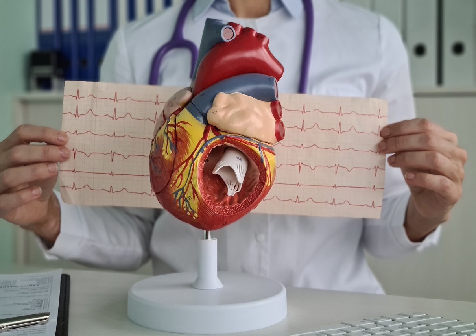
what depth is the anatomical heart model @ 220,130 at
Answer: The anatomical heart model @ 220,130 sits about 63.2 centimetres away.
How far is the heart model stand @ 207,300 from where the picture was taken?
Answer: About 64.3 centimetres.
distance camera the point at 360,261
Answer: I'd say 90.5 centimetres.
Note to self: check how much farther the point at 354,71 is from the camera than the point at 205,100.
Answer: It's 24.7 centimetres farther away.
Estimate how far the heart model stand @ 207,300 lies from the anatomical heart model @ 220,130 in the physical scene.
Answer: That's roughly 14.1 centimetres.
